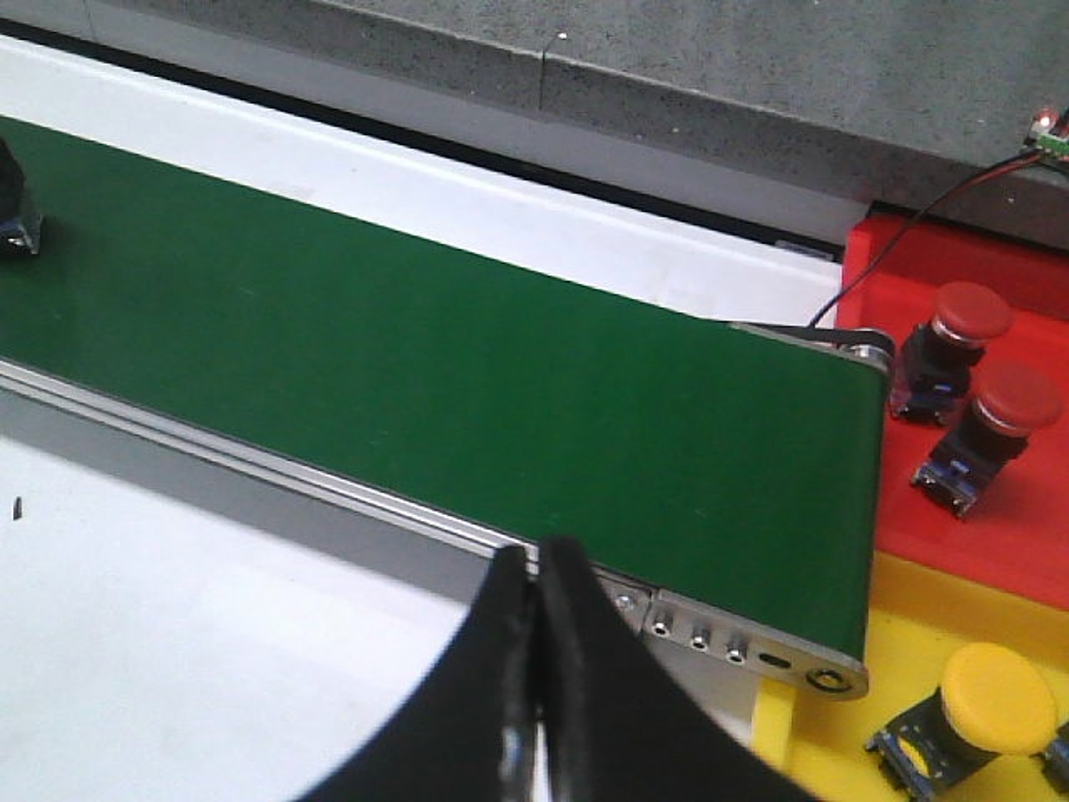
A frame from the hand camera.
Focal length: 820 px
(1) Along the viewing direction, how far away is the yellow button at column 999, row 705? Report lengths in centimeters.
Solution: 27.7 centimeters, roughly.
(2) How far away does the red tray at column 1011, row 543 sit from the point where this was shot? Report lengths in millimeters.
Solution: 407 millimeters or so.
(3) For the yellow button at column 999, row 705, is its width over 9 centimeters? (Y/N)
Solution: N
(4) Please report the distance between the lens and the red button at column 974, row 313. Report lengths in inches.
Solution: The depth is 16.0 inches.
